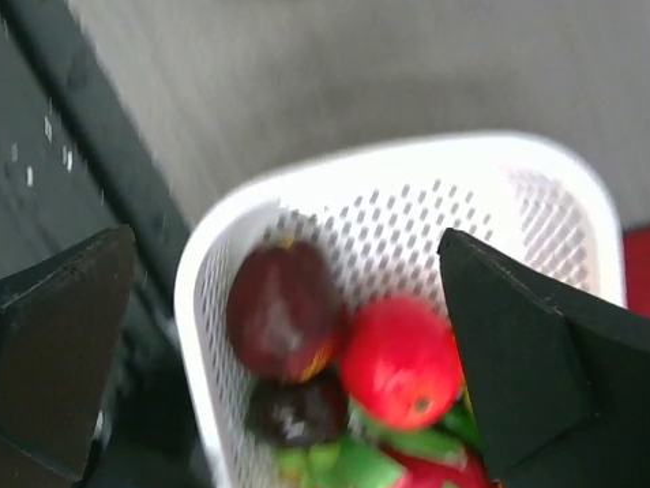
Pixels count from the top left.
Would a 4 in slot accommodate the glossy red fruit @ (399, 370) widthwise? yes
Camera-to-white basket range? 14.1 in
